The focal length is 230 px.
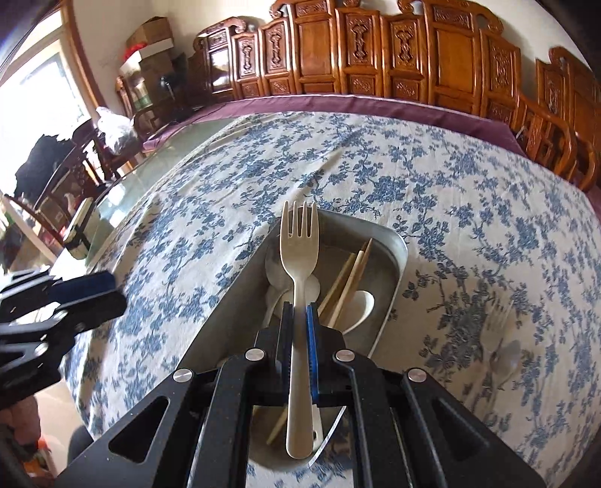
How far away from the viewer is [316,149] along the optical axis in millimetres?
398

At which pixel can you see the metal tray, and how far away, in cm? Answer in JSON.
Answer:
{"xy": [394, 258], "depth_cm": 20.7}

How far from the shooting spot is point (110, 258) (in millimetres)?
330

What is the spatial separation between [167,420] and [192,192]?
0.42 metres

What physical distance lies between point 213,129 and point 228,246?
508 mm

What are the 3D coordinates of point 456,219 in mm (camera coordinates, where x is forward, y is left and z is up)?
(247, -204, 44)

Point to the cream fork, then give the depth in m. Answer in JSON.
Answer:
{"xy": [298, 262], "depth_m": 0.146}

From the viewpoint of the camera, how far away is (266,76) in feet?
3.50

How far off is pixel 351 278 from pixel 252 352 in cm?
13.4

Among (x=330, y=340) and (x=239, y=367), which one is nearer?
(x=239, y=367)

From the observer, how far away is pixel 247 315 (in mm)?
209

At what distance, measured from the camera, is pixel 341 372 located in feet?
0.24

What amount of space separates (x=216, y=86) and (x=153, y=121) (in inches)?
20.08

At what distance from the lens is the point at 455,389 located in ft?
0.46

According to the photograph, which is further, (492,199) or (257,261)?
(492,199)

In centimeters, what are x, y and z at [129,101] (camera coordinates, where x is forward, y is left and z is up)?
(106.9, 124.4, 111.7)

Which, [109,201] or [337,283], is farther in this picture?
[109,201]

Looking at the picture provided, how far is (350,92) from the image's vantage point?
94.7 cm

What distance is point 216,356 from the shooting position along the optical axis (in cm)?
18.5
